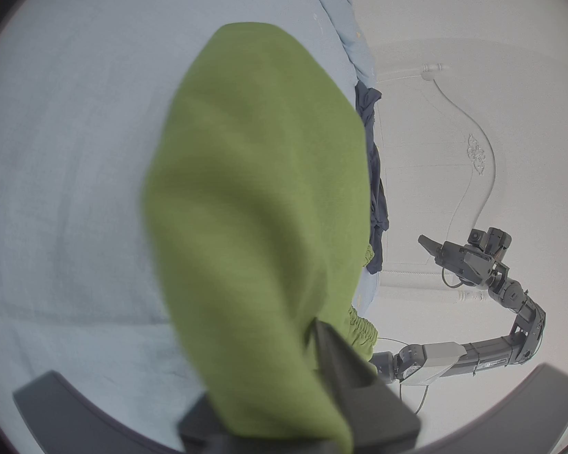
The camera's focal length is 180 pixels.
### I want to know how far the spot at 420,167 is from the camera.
0.731 meters.

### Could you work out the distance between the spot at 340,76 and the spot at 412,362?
0.681 meters.

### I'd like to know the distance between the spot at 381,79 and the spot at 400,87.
0.154 meters.

